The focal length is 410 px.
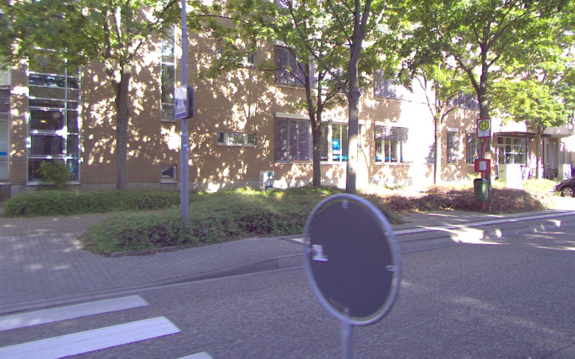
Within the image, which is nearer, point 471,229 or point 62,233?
point 62,233

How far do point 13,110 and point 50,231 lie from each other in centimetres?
831

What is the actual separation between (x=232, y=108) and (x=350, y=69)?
33.3 ft

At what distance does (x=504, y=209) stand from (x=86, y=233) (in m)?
12.6

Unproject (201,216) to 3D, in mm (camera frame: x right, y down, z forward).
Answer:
(-1742, 723, 8135)

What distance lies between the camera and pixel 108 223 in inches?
291

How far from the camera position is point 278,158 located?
21941 mm

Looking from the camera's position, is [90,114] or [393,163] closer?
[90,114]

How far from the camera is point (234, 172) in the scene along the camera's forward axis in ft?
66.4

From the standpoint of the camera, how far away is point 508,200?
14.6 metres

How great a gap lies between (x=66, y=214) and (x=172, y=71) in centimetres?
905

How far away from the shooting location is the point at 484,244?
341 inches

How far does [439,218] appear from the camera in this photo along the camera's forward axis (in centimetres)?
1140

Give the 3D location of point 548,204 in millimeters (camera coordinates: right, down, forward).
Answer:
(9573, 850, 15923)

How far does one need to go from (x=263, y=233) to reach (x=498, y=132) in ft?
106

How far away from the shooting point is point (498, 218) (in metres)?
11.8

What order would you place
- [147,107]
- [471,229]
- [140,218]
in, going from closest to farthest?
[140,218], [471,229], [147,107]

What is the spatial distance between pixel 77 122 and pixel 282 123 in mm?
10158

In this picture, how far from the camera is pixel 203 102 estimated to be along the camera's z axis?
19.1 metres

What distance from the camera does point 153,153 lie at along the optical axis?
1728 cm

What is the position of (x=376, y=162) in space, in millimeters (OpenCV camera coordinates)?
(5541, -1057, 26265)

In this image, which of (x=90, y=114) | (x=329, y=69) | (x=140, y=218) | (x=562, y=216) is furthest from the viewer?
(x=90, y=114)

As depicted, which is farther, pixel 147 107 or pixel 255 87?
pixel 255 87
